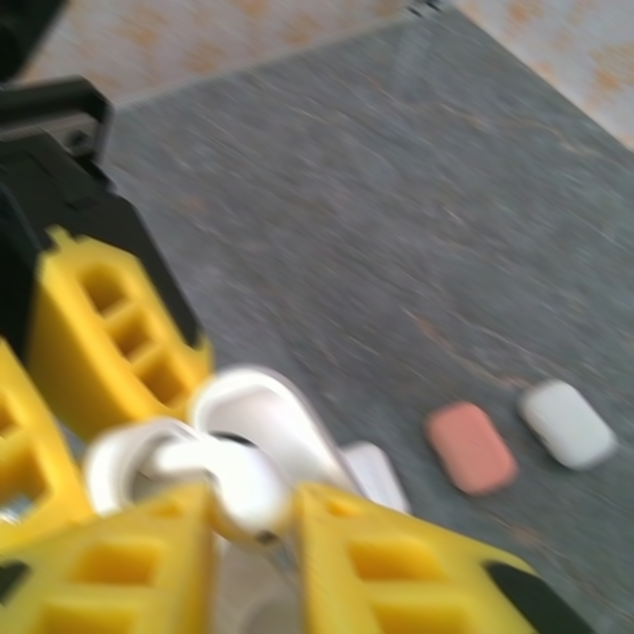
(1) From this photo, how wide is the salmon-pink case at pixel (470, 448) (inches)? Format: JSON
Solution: {"estimate_in": 1.8}
